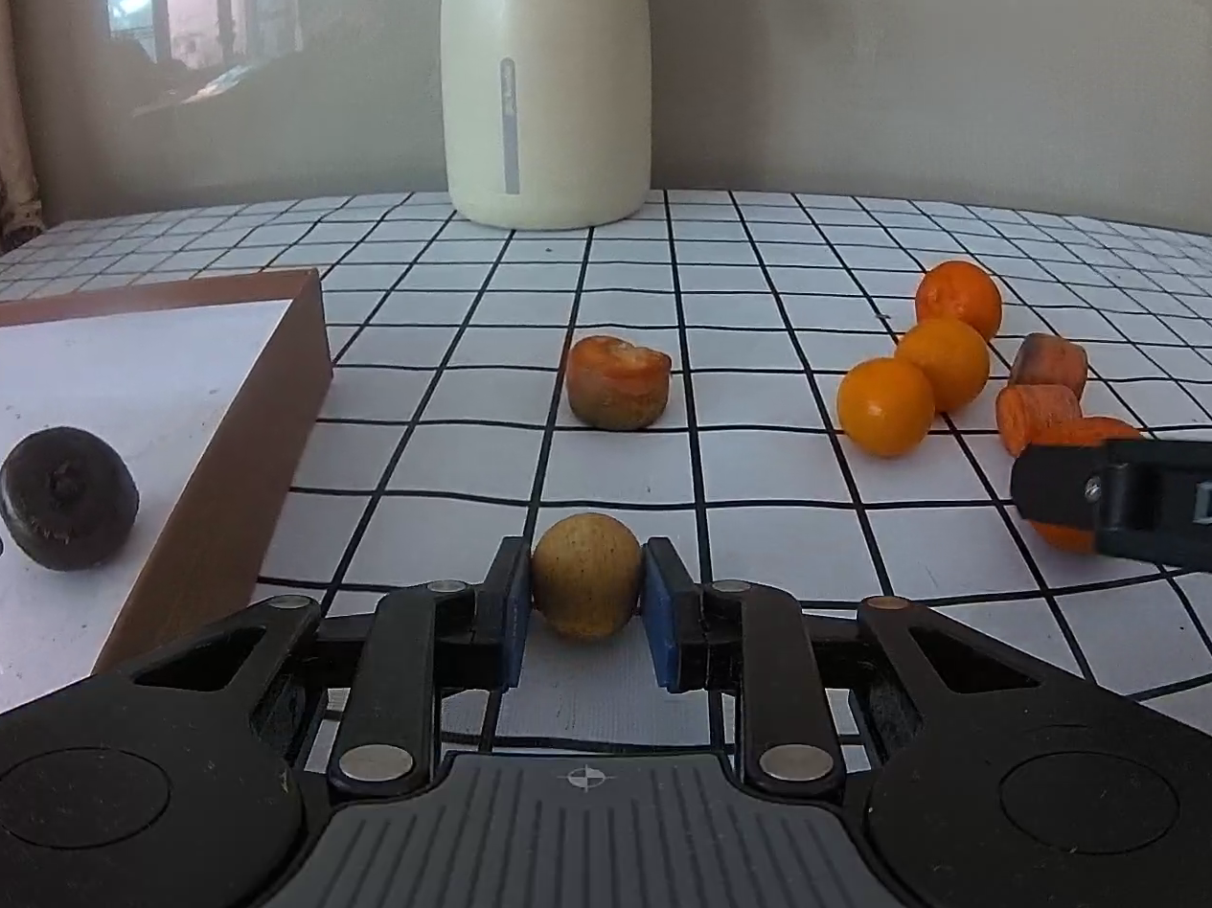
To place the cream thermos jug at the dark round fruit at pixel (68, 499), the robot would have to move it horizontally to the left in the image.
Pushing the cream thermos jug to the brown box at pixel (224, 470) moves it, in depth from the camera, closer
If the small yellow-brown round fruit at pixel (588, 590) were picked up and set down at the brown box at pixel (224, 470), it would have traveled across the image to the left.
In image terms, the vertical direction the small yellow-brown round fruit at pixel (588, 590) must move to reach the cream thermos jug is up.
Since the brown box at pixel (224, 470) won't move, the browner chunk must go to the left in the image to meet it.
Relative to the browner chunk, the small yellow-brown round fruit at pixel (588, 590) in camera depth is closer.
